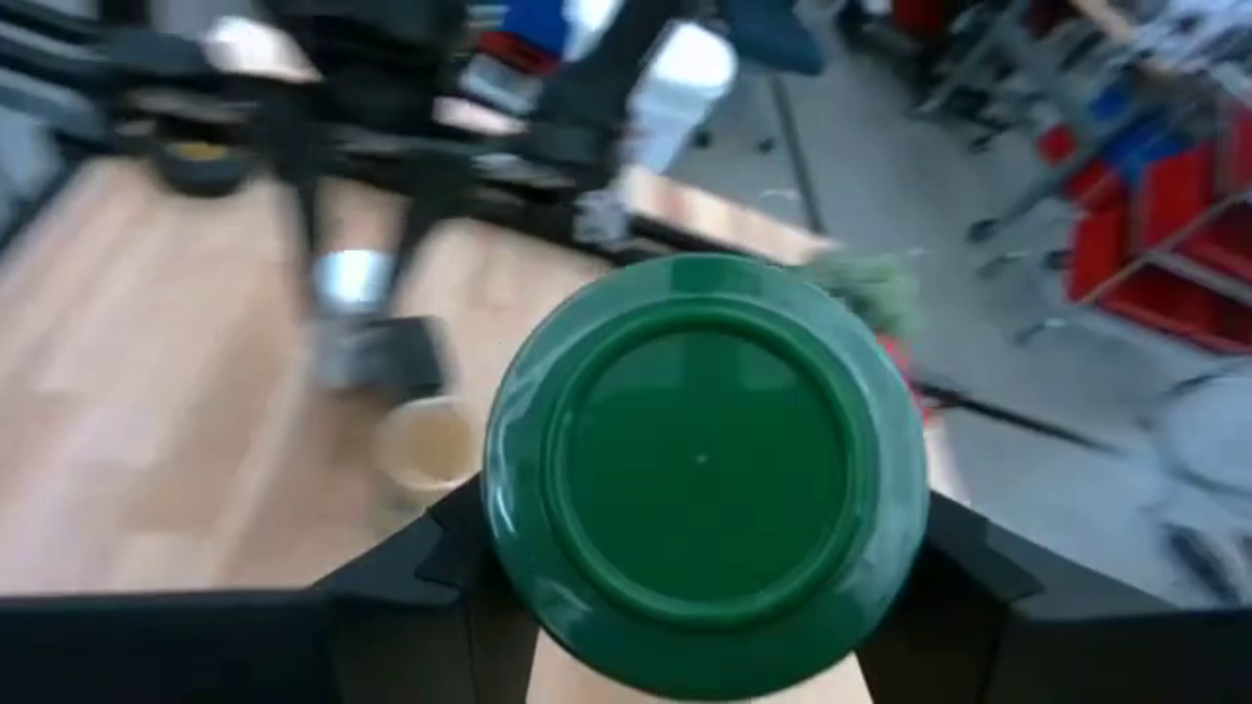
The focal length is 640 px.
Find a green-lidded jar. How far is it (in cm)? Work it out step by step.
Position in the image: (705, 466)
Endpoints: (484, 477), (926, 477)
Apparent span = 926 - 484 = 442 px
Actual span: about 4.5 cm
Depth = focal length * actual span / apparent span = 640 * 4.5 / 442 = 6.5 cm
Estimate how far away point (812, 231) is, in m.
2.667
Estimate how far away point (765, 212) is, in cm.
261.0
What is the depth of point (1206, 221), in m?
2.396
